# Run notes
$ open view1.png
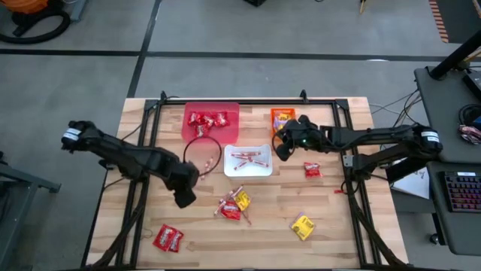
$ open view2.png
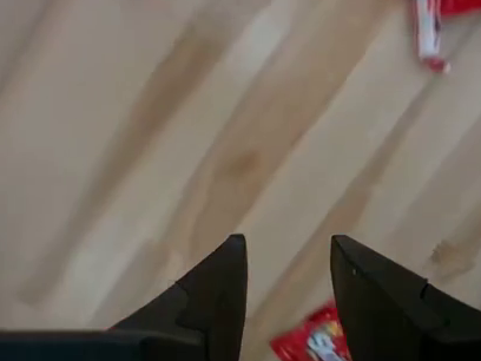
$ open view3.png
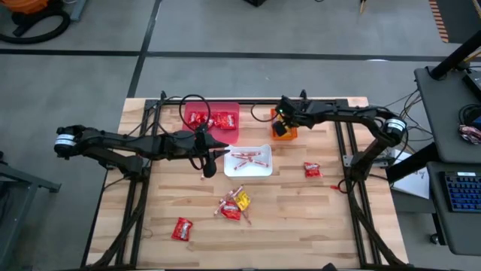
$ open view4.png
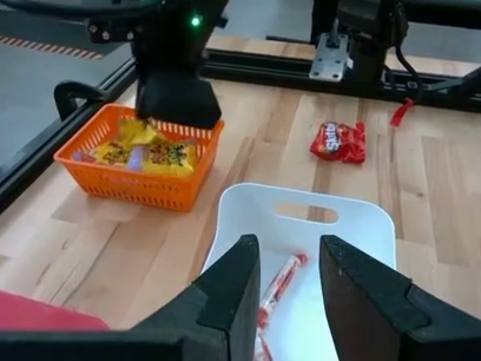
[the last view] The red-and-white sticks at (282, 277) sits 331 mm from the camera.
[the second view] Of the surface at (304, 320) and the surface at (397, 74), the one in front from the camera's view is the surface at (397, 74).
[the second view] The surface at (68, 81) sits 188 mm from the camera.
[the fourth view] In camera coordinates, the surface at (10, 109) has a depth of 2191 mm.
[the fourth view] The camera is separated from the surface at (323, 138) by 475 mm.
